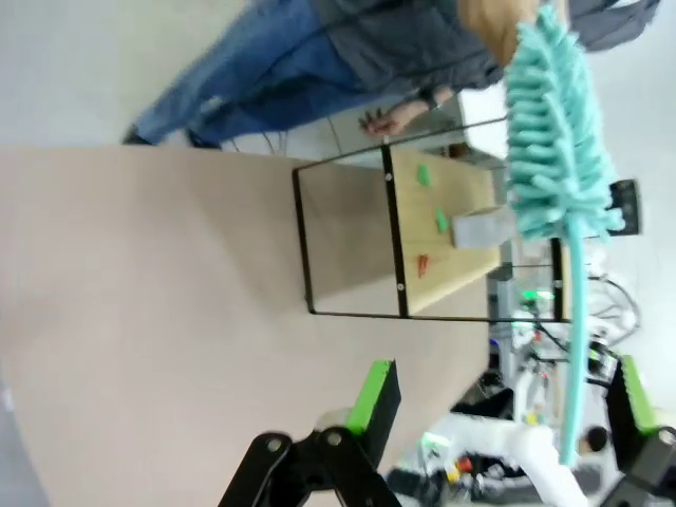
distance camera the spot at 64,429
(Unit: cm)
~26.9 cm.
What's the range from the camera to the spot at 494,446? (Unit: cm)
~89.3 cm.
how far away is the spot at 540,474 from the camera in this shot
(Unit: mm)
~787 mm.
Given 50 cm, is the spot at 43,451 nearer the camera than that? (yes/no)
Yes.
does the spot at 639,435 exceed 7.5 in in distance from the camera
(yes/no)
No.
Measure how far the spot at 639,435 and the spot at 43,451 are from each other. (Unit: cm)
~40.9 cm.
